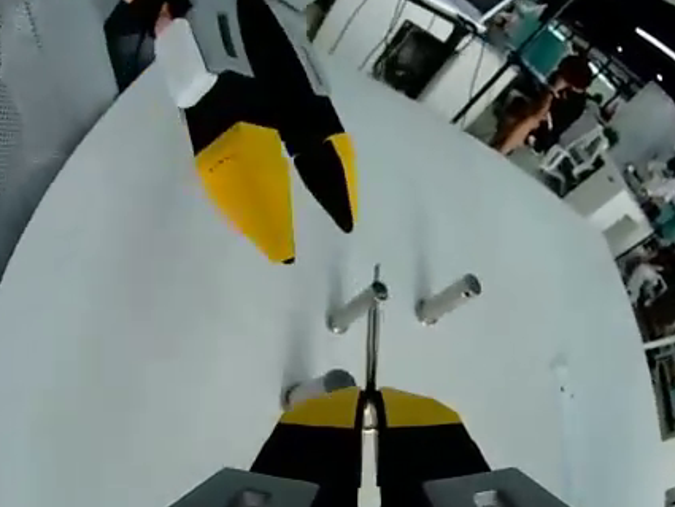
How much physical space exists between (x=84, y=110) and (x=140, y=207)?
12.9 centimetres

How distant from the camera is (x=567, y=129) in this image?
1.93 metres

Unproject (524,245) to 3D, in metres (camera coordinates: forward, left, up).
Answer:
(0.474, -0.294, 0.011)

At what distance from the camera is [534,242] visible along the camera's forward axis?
50.1 cm

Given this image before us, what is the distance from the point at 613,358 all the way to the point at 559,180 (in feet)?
10.52

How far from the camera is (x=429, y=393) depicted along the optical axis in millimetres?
259

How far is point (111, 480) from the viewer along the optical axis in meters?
0.13

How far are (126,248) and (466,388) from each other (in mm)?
304

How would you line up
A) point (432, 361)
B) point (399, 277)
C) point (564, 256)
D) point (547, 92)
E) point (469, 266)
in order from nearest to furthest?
point (432, 361), point (399, 277), point (469, 266), point (564, 256), point (547, 92)

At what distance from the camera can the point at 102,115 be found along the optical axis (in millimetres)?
245

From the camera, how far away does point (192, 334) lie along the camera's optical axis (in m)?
0.20

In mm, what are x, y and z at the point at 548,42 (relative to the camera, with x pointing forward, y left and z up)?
(1209, -1061, 1066)

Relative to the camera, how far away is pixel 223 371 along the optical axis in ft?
0.65

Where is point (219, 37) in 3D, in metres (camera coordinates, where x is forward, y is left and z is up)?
(0.094, 0.042, 0.074)

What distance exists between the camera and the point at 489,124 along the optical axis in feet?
7.03

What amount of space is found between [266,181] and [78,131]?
0.868 ft

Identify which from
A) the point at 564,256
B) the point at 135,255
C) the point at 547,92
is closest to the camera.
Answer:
the point at 135,255

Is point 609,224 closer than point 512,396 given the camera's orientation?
No

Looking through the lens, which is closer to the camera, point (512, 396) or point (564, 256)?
point (512, 396)

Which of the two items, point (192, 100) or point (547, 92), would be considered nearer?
point (192, 100)

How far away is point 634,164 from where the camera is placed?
3.25 m

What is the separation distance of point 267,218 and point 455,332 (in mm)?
262

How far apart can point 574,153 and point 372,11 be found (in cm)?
261.4
